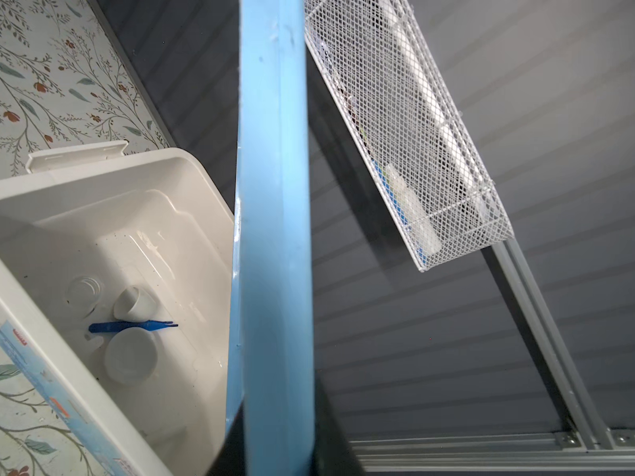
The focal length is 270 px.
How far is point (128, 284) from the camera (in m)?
0.39
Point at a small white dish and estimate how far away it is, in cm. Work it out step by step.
Position in the image: (131, 357)
Opposite edges: (122, 330), (139, 383)
Apparent size = √((139 - 122)² + (383 - 330)²) = 56 px
True size ≈ 7.0 cm
Depth = focal length × true size / apparent size = 270 × 7.0 / 56 = 33.8 cm
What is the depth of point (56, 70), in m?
0.43
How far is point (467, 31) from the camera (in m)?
0.35
